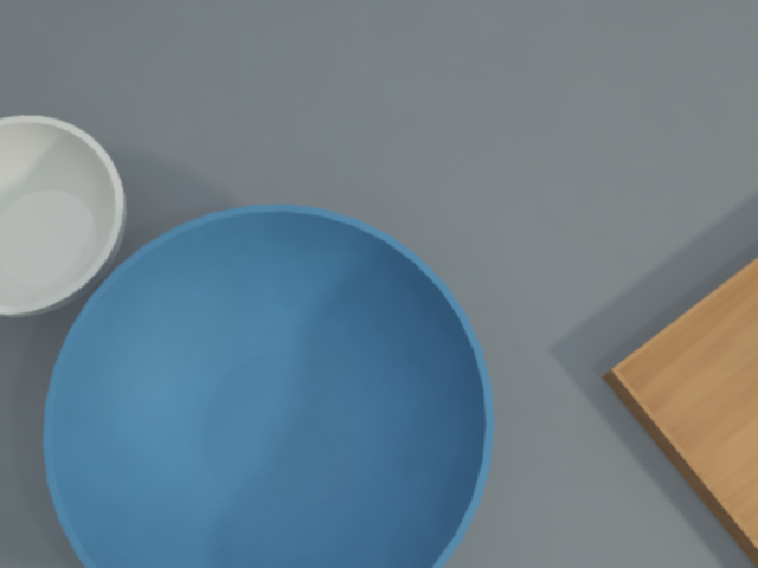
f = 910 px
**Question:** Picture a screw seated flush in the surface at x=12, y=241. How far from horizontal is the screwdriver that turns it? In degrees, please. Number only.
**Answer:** 90

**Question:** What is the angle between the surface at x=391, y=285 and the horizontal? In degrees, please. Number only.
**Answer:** 60

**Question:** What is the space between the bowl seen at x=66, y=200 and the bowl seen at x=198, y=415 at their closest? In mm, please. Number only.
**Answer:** 15

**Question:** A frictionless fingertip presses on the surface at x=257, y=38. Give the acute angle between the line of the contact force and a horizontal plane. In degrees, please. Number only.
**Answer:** 90

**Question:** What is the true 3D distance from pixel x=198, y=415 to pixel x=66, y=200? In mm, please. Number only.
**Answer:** 115

